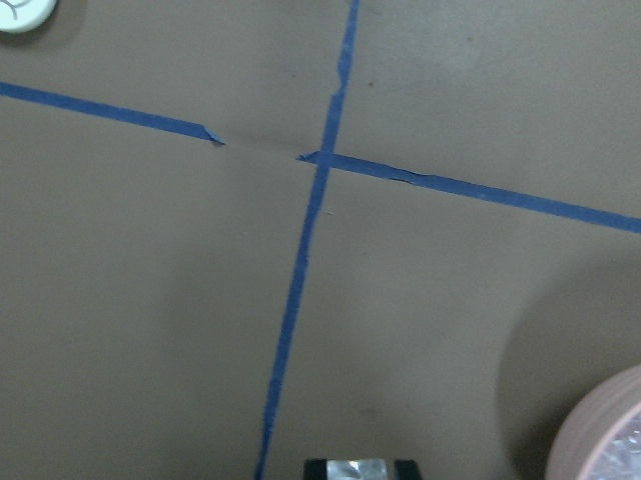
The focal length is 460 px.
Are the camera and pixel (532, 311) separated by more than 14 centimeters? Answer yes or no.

yes

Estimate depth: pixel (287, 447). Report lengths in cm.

about 33.9 centimeters

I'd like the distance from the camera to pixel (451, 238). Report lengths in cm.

about 32.4 centimeters

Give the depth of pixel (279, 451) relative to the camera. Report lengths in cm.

about 33.9 centimeters

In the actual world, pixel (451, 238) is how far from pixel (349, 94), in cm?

about 12.4 centimeters

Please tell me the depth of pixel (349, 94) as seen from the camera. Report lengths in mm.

about 325 millimeters

